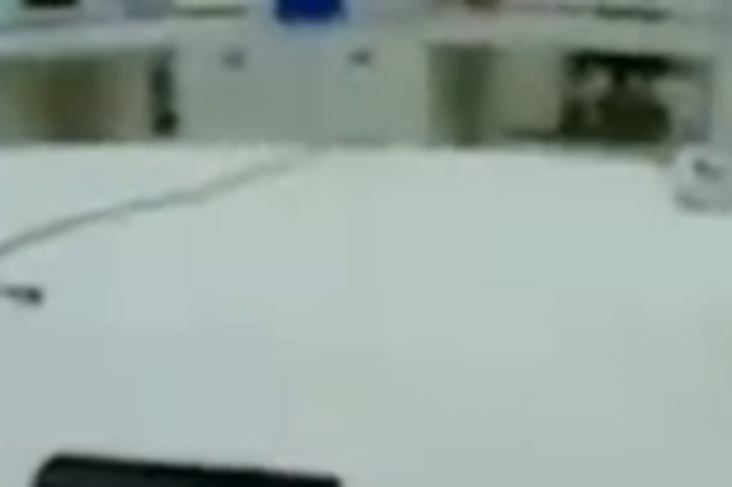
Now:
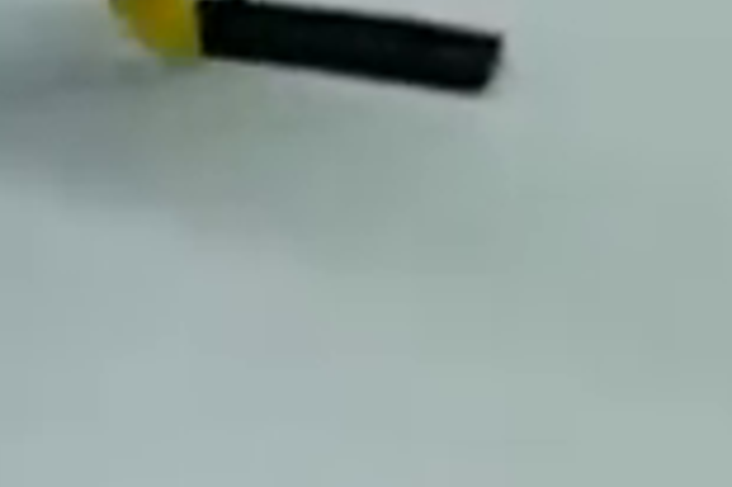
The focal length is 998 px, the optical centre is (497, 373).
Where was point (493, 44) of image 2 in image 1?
[330, 486]
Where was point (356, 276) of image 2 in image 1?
out of view
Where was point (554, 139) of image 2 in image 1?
out of view
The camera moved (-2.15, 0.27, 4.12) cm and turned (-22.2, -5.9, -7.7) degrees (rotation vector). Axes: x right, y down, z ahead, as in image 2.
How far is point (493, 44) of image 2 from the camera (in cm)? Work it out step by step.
Same point in image 1: (330, 486)
Lens distortion: too large to triangulate
Depth ≈ 38.2 cm
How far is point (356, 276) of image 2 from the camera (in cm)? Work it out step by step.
Same point in image 1: out of view, so can't triangulate
Depth ≈ 30.3 cm
